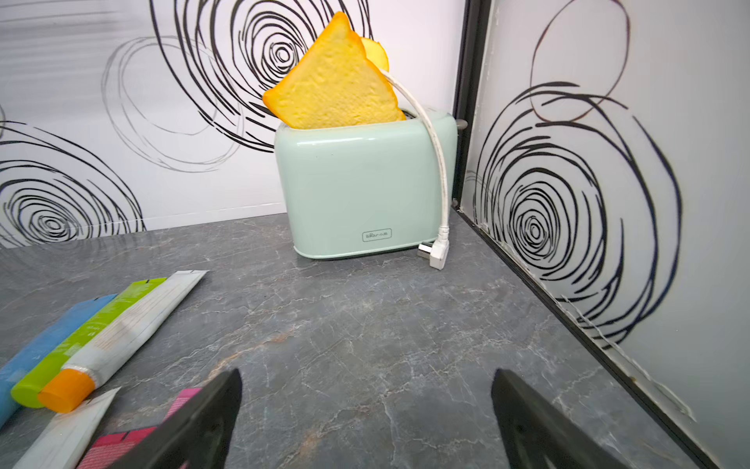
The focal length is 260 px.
Operator: Please say distance from gripper finger tip until the blue tube seen at [84, 310].
Robot: 0.389 meters
